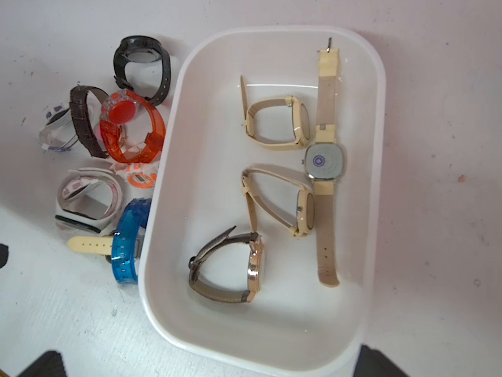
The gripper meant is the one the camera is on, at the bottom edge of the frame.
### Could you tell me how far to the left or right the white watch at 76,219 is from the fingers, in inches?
left: 5.7 inches

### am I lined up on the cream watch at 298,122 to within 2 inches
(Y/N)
N

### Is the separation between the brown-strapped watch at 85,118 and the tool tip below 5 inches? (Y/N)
N

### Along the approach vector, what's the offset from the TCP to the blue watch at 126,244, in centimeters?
14.8 centimeters

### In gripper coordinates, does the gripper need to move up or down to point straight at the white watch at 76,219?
down

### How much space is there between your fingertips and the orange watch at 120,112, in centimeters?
28.2 centimeters

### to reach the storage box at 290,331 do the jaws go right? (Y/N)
Y

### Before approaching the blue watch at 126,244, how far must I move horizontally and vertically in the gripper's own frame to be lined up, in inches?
left: 2.9 inches, down: 2.5 inches

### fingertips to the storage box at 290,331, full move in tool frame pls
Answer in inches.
right: 2.4 inches, down: 5.0 inches, forward: 4.8 inches

